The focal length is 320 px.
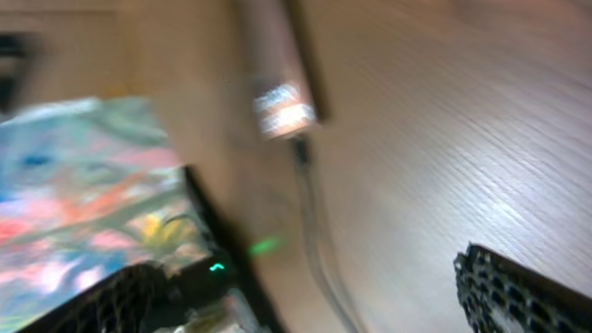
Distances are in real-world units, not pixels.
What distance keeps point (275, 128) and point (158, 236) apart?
1151mm

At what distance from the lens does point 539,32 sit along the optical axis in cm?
11.3

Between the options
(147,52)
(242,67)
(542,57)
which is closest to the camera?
(542,57)

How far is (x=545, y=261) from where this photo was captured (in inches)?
5.15

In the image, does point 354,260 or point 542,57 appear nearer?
point 542,57

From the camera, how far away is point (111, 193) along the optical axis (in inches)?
38.35

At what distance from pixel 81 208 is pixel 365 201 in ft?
3.353

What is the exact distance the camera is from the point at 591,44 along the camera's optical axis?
0.103 meters

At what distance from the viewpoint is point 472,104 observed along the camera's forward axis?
0.454ft

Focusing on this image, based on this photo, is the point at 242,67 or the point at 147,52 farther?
the point at 147,52

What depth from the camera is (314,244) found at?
0.917ft

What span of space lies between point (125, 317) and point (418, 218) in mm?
149

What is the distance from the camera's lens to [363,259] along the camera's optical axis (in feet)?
0.750

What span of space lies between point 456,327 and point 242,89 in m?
0.258

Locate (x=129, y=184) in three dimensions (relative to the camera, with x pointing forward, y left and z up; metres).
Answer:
(0.992, 0.526, -0.057)

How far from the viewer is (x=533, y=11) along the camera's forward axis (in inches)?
4.44

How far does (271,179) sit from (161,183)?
0.865 meters

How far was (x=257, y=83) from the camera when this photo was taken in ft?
0.930

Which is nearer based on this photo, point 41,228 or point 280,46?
point 280,46

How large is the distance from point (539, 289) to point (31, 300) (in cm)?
147.5

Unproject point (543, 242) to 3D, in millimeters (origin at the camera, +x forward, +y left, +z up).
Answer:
(129, -100, -31)

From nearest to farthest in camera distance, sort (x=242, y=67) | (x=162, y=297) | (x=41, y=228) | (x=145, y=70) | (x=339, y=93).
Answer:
(x=339, y=93), (x=242, y=67), (x=162, y=297), (x=145, y=70), (x=41, y=228)

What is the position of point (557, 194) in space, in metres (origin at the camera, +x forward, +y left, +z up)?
(0.121, -0.099, -0.011)
